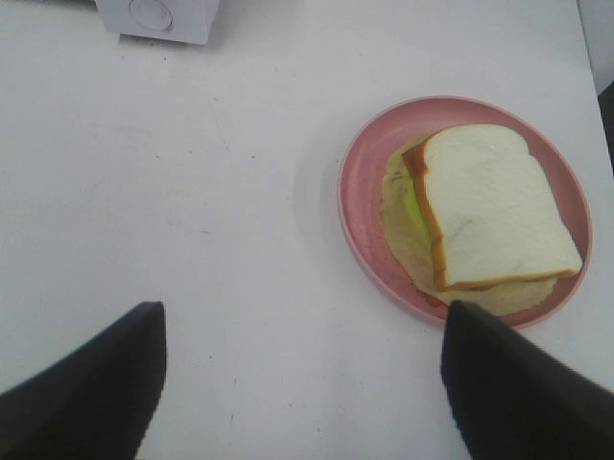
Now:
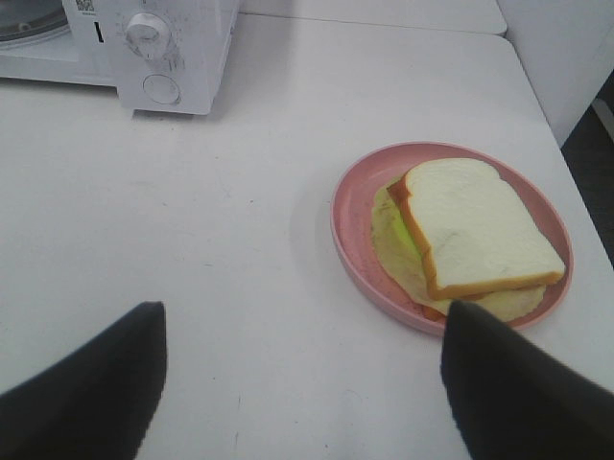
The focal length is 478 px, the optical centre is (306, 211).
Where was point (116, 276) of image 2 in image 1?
[107, 240]
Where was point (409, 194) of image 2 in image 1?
[426, 169]
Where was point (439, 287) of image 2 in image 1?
[447, 283]
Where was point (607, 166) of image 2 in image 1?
out of view
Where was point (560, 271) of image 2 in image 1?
[576, 269]
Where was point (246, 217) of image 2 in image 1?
[246, 175]
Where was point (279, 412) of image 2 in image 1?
[274, 394]
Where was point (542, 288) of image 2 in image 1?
[553, 280]
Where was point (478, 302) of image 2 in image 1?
[484, 296]
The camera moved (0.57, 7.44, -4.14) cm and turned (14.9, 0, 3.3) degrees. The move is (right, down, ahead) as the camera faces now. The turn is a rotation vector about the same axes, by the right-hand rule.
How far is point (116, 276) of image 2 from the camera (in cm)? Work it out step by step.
In image 1: (107, 240)
Lens distortion: small
Without the rotation = (107, 240) rotated by (-14.9, 0, -3.3) degrees = (102, 382)
Disparity in y = 382 - 276 = 106 px
Pixels from centre = 382 - 211 = 171 px
Depth = (focal length * move down - pixels from centre * move ahead) / disparity = (478 * 7.44 - 171 * (-4.14)) / 106 = (3556.32 - (-707.94)) / 106 = 4264.26 / 106 = 40.2 cm
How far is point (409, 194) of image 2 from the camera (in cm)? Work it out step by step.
In image 1: (426, 169)
Lens distortion: small
Without the rotation = (426, 169) rotated by (-14.9, 0, -3.3) degrees = (428, 287)
Disparity in y = 287 - 194 = 93 px
Pixels from centre = 287 - 211 = 76 px
Depth = (focal length * move down - pixels from centre * move ahead) / disparity = (478 * 7.44 - 76 * (-4.14)) / 93 = (3556.32 - (-314.64)) / 93 = 3870.96 / 93 = 41.6 cm
